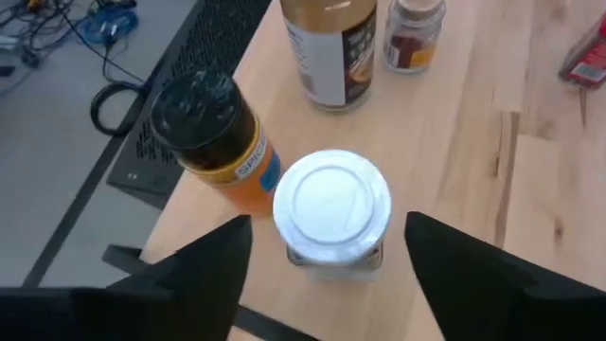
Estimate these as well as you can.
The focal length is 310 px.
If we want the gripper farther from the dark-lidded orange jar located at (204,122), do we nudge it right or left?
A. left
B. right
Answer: B.
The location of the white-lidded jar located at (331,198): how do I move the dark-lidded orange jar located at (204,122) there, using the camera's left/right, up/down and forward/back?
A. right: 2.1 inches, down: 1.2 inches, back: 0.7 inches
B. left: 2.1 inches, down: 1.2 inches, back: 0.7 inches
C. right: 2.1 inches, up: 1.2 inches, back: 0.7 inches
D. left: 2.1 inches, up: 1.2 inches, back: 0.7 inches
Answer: A.
